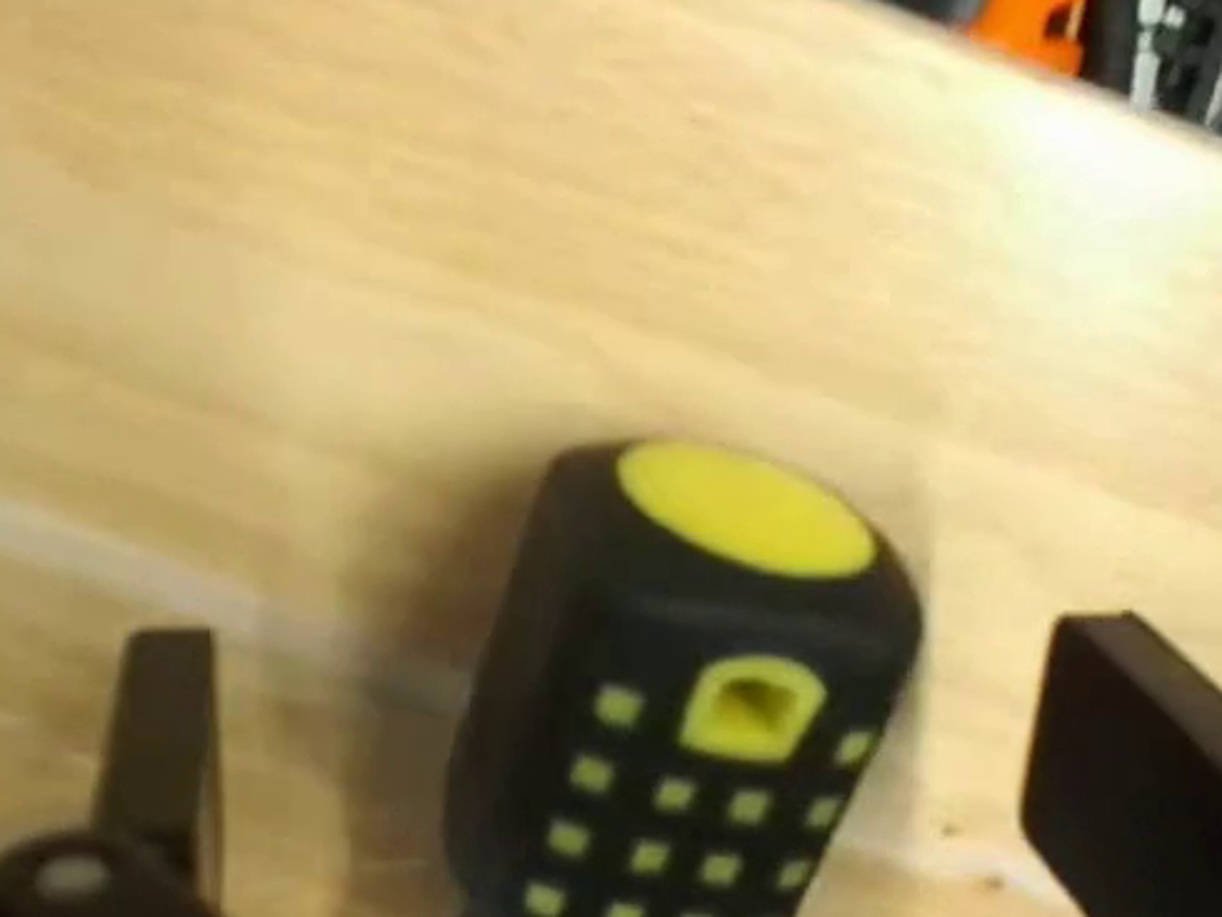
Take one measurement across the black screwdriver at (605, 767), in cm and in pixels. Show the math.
Actual size ≈ 3.4 cm
Endpoints: (462, 721), (833, 841)
Size in pixels = √((833 − 462)² + (841 − 721)²) = 390 px
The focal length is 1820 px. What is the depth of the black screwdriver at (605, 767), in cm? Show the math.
Distance from the camera = focal length × actual size / size in pixels = 1820 × 3.4 / 390 = 15.9 cm
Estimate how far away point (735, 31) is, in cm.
15.7
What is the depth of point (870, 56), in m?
0.159
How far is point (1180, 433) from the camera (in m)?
0.174
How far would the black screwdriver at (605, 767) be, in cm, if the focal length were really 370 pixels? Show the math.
Distance from the camera = focal length × actual size / size in pixels = 370 × 3.4 / 390 = 3.2 cm
